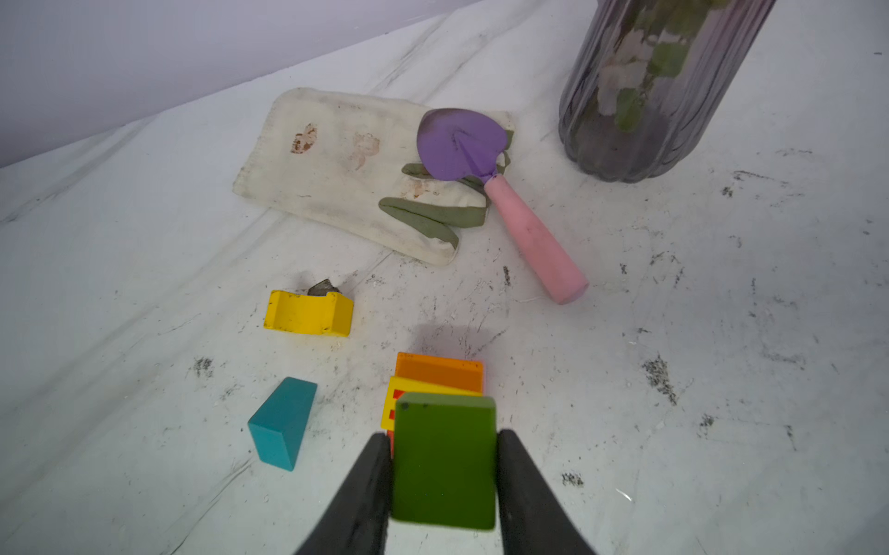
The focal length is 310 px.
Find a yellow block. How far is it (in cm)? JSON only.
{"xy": [310, 315], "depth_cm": 25.4}
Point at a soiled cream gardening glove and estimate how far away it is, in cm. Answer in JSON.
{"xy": [334, 168], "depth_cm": 29.7}
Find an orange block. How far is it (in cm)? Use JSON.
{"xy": [452, 373], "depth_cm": 20.1}
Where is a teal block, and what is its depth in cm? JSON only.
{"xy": [279, 421], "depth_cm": 21.9}
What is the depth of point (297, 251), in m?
0.29
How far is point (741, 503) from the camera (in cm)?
17.9
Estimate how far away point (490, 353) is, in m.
0.23
